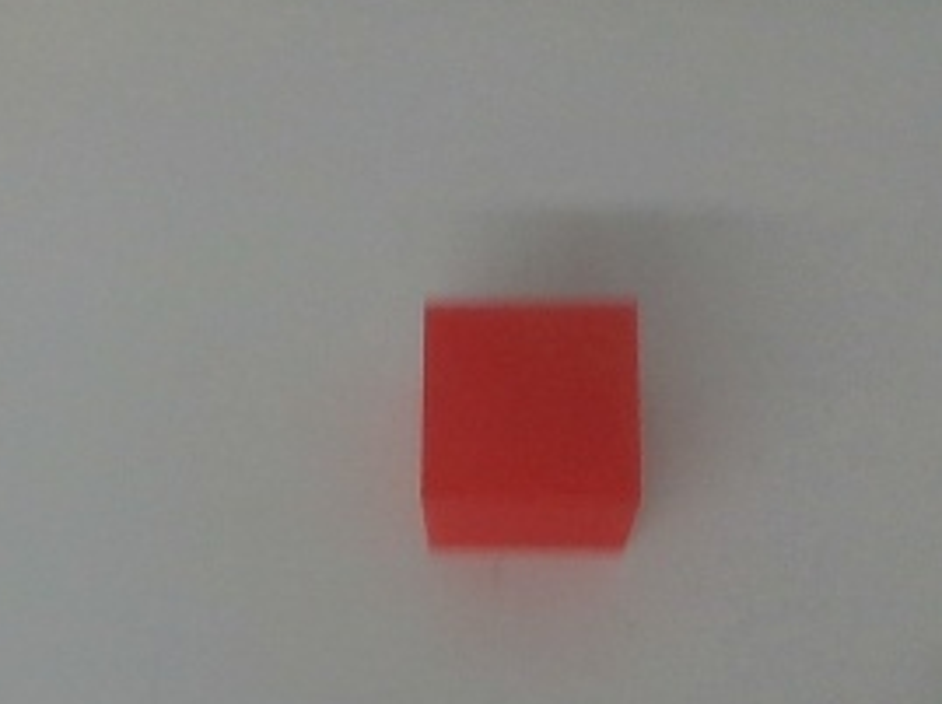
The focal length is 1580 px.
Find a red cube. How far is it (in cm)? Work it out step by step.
Pixel: (537, 425)
Endpoints: (532, 299), (532, 551)
Apparent size = 551 - 299 = 252 px
True size: about 6.2 cm
Depth = focal length * true size / apparent size = 1580 * 6.2 / 252 = 38.9 cm
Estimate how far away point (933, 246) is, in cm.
41.1
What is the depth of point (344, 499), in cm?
41.1
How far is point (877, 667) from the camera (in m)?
0.384
